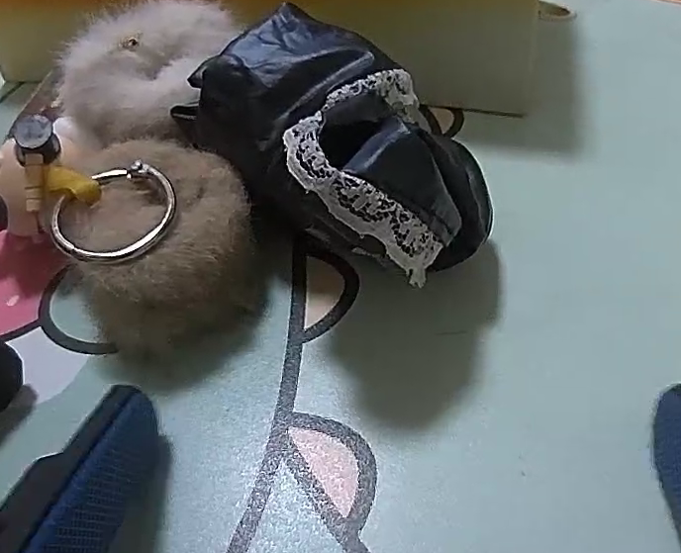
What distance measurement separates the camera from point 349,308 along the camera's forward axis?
142 mm

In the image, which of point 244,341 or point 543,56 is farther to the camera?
point 543,56

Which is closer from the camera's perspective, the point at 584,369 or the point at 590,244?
the point at 584,369

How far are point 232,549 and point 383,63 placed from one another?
0.10 meters

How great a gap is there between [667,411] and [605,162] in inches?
3.79

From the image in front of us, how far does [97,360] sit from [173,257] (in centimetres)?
3.7

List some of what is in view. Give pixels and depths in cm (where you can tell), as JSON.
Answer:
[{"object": "brown fluffy ball", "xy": [177, 259], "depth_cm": 11.9}, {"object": "table", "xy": [603, 239], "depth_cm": 15.1}, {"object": "black lace-trimmed cloth", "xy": [345, 150]}, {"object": "cartoon figure keychain", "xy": [9, 180], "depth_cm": 13.4}, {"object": "white fluffy ball", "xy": [128, 61], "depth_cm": 14.8}, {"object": "metal ring", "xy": [113, 210]}]

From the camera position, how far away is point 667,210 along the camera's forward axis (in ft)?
0.51

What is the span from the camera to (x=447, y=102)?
0.653 ft

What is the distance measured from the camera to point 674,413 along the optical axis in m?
0.10

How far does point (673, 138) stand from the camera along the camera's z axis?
0.593ft

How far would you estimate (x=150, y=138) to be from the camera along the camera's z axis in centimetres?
14.2

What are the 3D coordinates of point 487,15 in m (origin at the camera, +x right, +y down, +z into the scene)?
(0.044, -0.079, 0.170)

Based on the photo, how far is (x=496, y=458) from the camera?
11.2 cm

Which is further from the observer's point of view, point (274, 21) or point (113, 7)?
point (113, 7)

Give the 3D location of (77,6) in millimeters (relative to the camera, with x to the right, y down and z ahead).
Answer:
(-104, -101, 204)

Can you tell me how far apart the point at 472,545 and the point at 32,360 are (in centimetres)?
10.8

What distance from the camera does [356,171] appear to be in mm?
108
